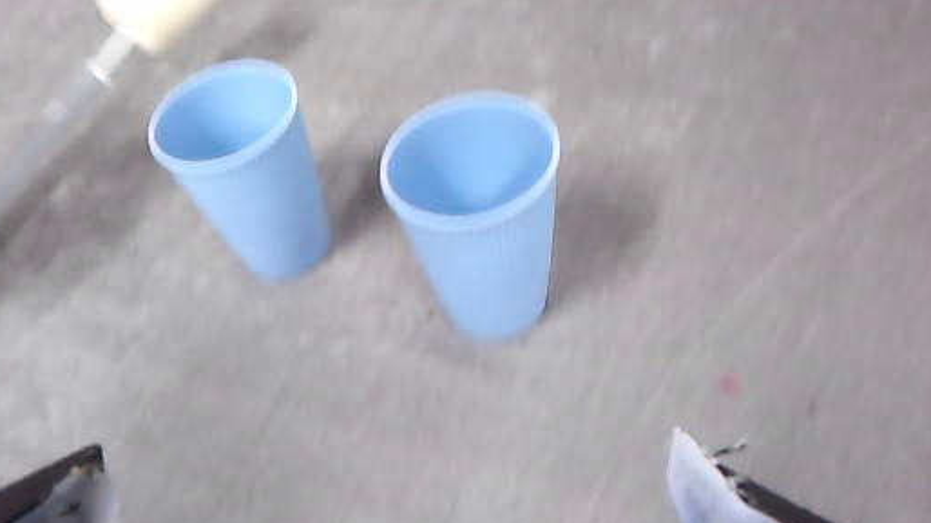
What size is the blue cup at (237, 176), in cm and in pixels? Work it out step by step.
True size ≈ 12.2 cm
Edge pixels: (211, 67), (262, 277)
Size in the image = √((262 - 211)² + (277 - 67)²) = 216 px
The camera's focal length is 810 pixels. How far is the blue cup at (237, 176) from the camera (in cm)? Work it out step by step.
Distance = focal length × true size / size in the image = 810 × 12.2 / 216 = 45.8 cm
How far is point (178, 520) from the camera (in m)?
0.414
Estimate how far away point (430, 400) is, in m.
0.422
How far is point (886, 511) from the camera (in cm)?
34.1
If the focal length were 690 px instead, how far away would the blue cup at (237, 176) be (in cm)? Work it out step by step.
Distance = focal length × true size / size in the image = 690 × 12.2 / 216 = 39.0 cm
